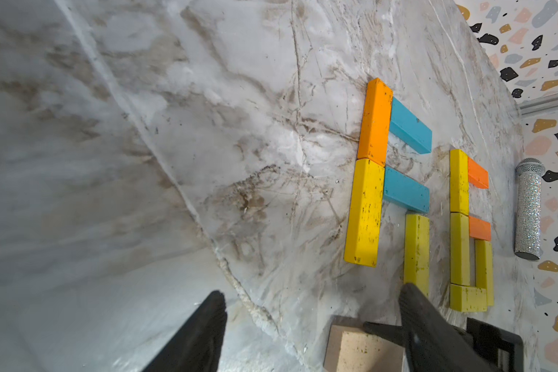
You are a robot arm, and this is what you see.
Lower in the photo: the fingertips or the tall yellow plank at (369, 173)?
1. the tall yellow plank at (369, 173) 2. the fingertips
2
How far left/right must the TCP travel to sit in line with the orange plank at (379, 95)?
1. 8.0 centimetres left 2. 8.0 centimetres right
2
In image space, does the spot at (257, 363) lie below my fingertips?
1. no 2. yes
2
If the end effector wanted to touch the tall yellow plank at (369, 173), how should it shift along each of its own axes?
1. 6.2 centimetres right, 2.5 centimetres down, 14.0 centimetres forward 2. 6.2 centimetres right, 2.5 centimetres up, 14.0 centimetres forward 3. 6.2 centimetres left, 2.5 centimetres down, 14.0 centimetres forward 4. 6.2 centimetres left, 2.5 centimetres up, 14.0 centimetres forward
1
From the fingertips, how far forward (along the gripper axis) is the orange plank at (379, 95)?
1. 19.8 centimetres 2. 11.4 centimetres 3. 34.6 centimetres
1
